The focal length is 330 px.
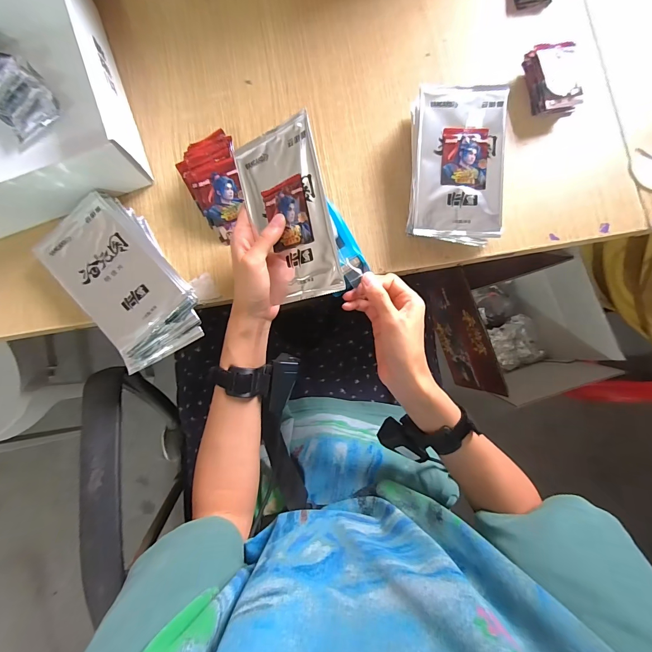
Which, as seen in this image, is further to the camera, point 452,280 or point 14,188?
point 452,280

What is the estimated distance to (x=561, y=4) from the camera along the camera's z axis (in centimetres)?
45.2

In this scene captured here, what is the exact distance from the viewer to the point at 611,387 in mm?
1069

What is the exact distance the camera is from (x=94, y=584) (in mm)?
387

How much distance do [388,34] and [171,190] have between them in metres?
0.367

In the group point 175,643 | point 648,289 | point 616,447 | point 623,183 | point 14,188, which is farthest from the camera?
point 616,447

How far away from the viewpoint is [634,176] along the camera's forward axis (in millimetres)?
432

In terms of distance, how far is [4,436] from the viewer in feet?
2.580

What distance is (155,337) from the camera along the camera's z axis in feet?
1.331

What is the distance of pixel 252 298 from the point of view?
0.355 metres

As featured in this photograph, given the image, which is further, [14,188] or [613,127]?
[613,127]

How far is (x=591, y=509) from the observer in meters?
0.349

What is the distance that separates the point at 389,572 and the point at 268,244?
12.71 inches

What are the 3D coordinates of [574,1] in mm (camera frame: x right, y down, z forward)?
(340, -444, 453)

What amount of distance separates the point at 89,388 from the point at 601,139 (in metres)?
0.771

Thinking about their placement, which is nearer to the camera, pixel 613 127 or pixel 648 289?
pixel 613 127

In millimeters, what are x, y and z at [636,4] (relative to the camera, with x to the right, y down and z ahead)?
(447, -463, 476)

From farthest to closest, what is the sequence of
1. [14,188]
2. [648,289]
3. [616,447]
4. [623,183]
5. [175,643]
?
[616,447] > [648,289] > [623,183] > [14,188] > [175,643]

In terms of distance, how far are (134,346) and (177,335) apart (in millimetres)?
49

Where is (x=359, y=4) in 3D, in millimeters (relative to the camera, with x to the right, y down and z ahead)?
(48, -454, 468)

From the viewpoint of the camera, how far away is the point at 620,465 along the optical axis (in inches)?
41.58

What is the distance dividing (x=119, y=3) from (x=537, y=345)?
4.183 ft

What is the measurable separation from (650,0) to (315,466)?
807 mm
